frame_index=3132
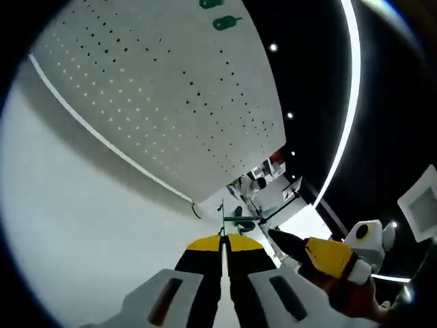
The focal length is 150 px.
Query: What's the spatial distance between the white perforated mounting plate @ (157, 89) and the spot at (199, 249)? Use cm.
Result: about 24.3 cm
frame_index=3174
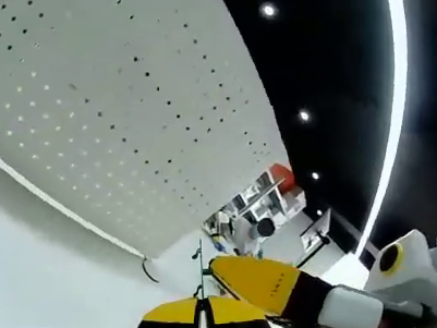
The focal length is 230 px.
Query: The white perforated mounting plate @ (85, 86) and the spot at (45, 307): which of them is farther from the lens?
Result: the white perforated mounting plate @ (85, 86)
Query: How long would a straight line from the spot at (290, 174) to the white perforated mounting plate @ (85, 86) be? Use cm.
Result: about 508.8 cm
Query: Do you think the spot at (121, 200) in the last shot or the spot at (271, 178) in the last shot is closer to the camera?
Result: the spot at (121, 200) in the last shot
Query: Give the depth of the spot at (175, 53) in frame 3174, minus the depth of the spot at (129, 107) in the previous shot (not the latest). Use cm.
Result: 7.1 cm
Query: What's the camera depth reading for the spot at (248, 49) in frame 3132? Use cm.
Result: about 20.6 cm
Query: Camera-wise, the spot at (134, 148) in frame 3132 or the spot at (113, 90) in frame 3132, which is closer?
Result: the spot at (113, 90) in frame 3132
